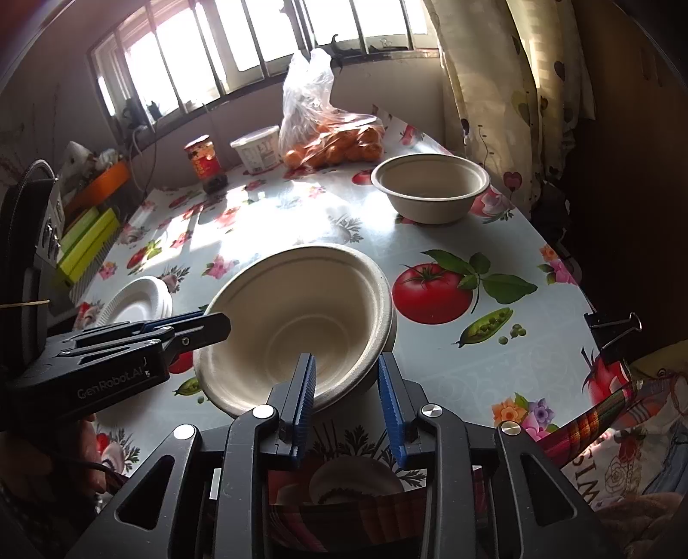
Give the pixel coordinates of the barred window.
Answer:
(258, 47)

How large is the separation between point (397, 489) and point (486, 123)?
1.944 ft

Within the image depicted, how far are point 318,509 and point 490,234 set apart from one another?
0.945 ft

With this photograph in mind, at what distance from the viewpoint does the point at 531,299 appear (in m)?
0.183

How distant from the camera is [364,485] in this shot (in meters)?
0.124

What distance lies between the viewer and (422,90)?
57.2cm

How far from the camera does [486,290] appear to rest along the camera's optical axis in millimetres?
202

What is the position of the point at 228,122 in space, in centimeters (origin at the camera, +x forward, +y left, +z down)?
(61.1, 33.9, -50.1)

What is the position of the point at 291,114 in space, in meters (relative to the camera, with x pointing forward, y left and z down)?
(0.428, 0.102, -0.349)

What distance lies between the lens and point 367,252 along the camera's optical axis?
0.268m

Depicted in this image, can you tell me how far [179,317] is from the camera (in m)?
0.148

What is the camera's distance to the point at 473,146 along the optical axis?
0.443 metres

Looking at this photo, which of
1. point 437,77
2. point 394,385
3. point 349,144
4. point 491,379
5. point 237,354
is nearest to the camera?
point 394,385

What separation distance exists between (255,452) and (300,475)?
11.0 centimetres

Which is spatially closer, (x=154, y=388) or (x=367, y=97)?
(x=154, y=388)

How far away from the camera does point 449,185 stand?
0.966ft

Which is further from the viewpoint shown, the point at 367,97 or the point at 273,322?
the point at 367,97

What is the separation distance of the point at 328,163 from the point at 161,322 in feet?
1.399
